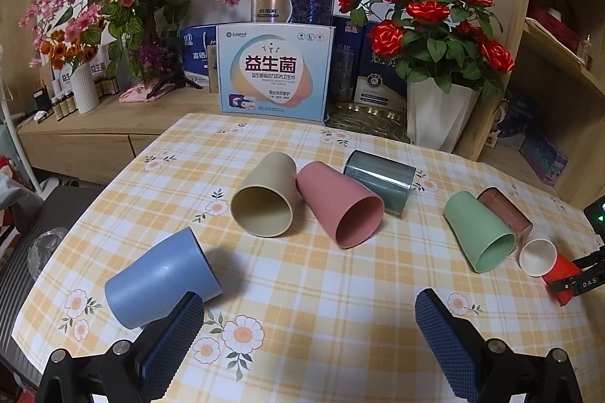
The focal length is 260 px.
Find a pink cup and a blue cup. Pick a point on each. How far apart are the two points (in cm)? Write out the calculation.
Pink cup: pixel (360, 219), depth ~ 32.7 cm
Blue cup: pixel (145, 292), depth ~ 18.8 cm
Offset in the image plane ~ 21.6 cm
Depth offset = 32.7 - 18.8 = 13.9 cm
Straight-line distance = sqrt(offset in the image plane**2 + depth offset**2) = sqrt(21.6**2 + 13.9**2) = 25.7 cm
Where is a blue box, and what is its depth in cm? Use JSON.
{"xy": [272, 69], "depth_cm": 54.0}
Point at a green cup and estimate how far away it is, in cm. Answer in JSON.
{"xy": [485, 240], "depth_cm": 26.2}
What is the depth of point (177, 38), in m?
0.652
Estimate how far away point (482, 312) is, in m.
0.254
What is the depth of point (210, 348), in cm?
21.1
